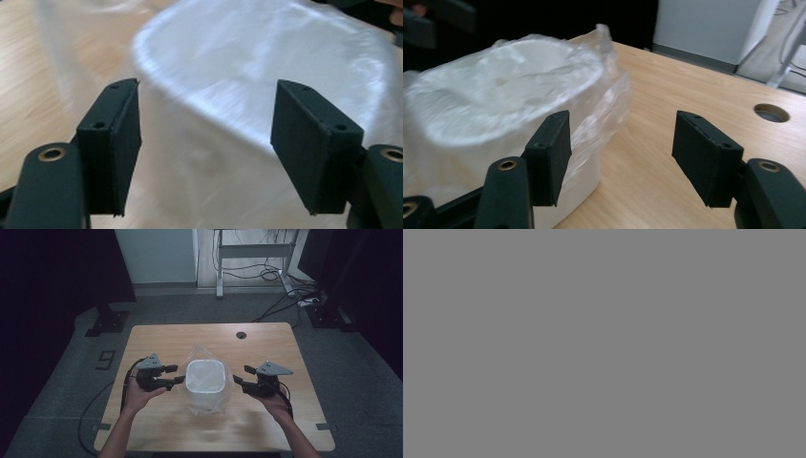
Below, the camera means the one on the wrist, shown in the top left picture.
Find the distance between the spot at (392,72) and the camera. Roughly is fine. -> 167 mm.
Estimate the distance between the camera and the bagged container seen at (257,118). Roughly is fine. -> 137 mm.
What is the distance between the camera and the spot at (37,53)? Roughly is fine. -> 369 mm.
